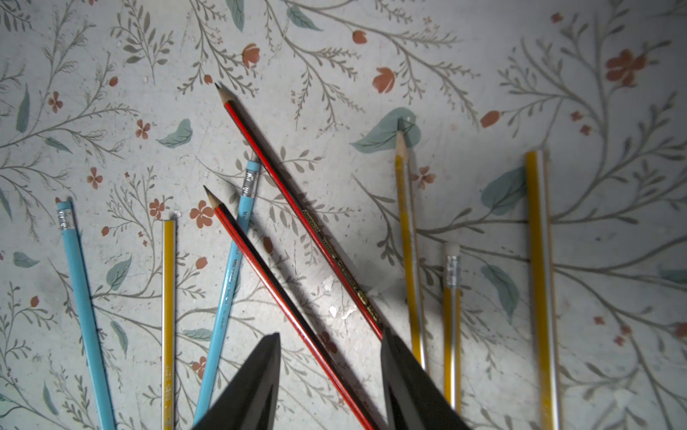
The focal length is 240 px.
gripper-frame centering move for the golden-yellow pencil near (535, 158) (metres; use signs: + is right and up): (0.086, 0.060)
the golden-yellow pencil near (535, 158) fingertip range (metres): 0.113
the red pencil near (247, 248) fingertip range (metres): 0.070
